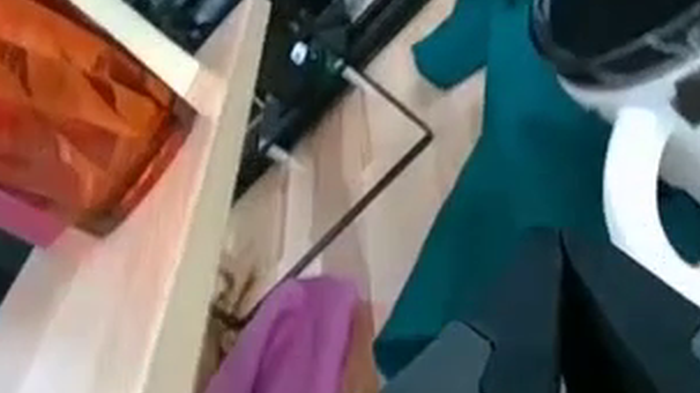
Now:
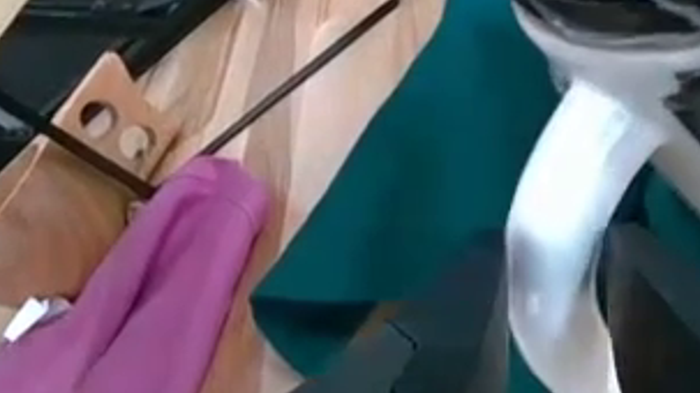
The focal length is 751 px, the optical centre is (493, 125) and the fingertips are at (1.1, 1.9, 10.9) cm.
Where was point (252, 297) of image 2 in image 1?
[375, 347]
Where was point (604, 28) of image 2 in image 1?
[634, 71]
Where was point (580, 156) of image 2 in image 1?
[636, 148]
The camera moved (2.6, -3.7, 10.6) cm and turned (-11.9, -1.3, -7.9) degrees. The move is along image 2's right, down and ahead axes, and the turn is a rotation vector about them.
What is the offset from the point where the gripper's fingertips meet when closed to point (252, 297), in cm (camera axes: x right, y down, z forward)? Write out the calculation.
Same point in image 1: (375, 347)
Lens distortion: small
Corrected for the turn = (375, 347) rotated by (11.9, 1.3, 7.9) degrees = (379, 169)
Disparity in y = 169 - 297 = -128 px
Pixels from centre = 169 - 125 = 44 px
Depth = (focal length * move down - pixels from centre * move ahead) / disparity = (751 * (-3.7) - 44 * 10.6) / (-128) = (-2778.7 - 466.4) / (-128) = -3245.1 / (-128) = 25.4 cm
Right of the camera = (x - centre x) * depth / focal length = (252 - 493) * 25.4 / 751 = -8.2 cm
Down from the camera = (y - centre y) * depth / focal length = (297 - 125) * 25.4 / 751 = 5.8 cm
From the fingertips = (right, down, depth) - fingertips = (-8.2, 5.8, 25.4) - (1.1, 1.9, 10.9) = (-9.3, 3.9, 14.5) cm
Would the fingertips close on that exact spot? no
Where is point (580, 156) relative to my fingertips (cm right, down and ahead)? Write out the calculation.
Same point in image 1: (636, 148)
Lens distortion: small
Corrected for the turn = (636, 148) rotated by (11.9, 1.3, 7.9) degrees = (662, 12)
Disparity in y = 12 - 156 = -144 px
Pixels from centre = 12 - 125 = -113 px
Depth = (focal length * move down - pixels from centre * move ahead) / disparity = (751 * (-3.7) - (-113) * 10.6) / (-144) = (-2778.7 - (-1197.8)) / (-144) = -1580.9 / (-144) = 11.0 cm
Right of the camera = (x - centre x) * depth / focal length = (580 - 493) * 11.0 / 751 = 1.3 cm
Down from the camera = (y - centre y) * depth / focal length = (156 - 125) * 11.0 / 751 = 0.5 cm
From the fingertips = (right, down, depth) - fingertips = (1.3, 0.5, 11.0) - (1.1, 1.9, 10.9) = (0.2, -1.4, 0.1) cm
Would the fingertips close on that exact spot? maybe
